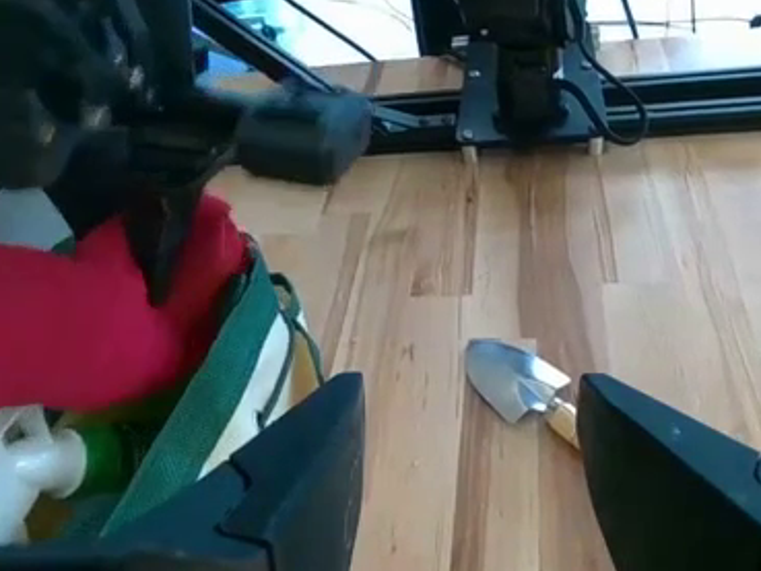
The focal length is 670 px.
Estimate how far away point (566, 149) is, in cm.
57.4
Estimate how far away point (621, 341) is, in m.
0.42
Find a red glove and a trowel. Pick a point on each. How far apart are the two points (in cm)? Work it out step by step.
Red glove: at (38, 326), depth ≈ 23.0 cm
Trowel: at (518, 382), depth ≈ 39.8 cm
Offset across the image ≈ 19.6 cm
Depth offset = 39.8 − 23.0 = 16.8 cm
Straight-line distance = √(offset across the image² + depth offset²) = √(19.6² + 16.8²) = 25.8 cm
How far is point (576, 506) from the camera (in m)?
0.34
